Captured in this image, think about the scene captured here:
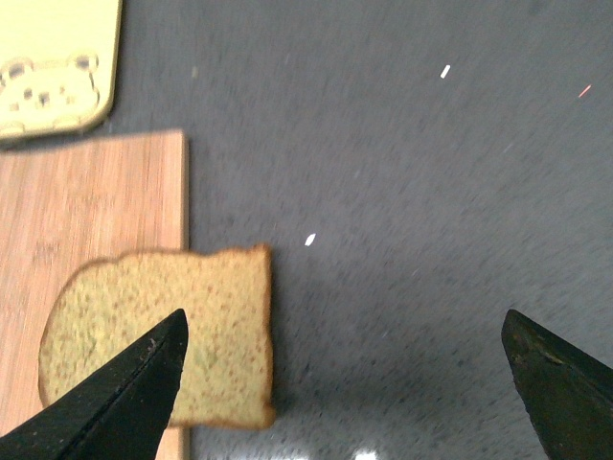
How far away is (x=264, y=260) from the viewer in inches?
10.07

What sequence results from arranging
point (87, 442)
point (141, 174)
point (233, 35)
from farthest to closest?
point (233, 35), point (141, 174), point (87, 442)

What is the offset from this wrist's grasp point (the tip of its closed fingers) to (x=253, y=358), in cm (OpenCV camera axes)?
(-4.0, 5.3, 13.1)

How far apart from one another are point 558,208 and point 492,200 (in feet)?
0.163

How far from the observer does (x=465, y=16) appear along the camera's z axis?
1.237ft

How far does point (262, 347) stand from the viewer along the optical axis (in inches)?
9.23

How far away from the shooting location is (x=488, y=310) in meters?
0.263

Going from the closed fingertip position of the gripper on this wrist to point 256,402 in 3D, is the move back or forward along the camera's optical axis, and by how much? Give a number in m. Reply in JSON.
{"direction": "forward", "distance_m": 0.121}

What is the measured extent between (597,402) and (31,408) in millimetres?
288

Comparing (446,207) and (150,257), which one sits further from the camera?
(446,207)

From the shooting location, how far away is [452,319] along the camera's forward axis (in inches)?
10.30

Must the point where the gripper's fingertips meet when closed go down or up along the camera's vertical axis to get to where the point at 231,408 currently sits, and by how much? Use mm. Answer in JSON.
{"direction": "down", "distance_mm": 78}

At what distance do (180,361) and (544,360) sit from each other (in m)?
0.086

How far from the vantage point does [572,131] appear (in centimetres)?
31.7

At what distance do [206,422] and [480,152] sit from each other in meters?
0.283

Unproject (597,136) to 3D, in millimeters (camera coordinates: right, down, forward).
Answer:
(242, -82, 315)

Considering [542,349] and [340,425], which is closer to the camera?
[542,349]

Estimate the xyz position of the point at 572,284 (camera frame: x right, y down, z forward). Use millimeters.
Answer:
(188, 35, 267)

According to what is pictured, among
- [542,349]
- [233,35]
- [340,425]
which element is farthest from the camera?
[233,35]

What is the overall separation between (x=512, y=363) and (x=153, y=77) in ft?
1.242

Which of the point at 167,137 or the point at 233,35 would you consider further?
the point at 233,35

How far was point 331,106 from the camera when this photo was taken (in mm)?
338

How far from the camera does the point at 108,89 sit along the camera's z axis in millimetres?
346

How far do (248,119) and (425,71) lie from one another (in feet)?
0.554

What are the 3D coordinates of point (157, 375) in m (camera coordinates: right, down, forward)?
(-0.033, 0.031, 0.084)

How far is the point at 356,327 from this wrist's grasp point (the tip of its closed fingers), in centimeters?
16.9

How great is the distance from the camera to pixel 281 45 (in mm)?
371
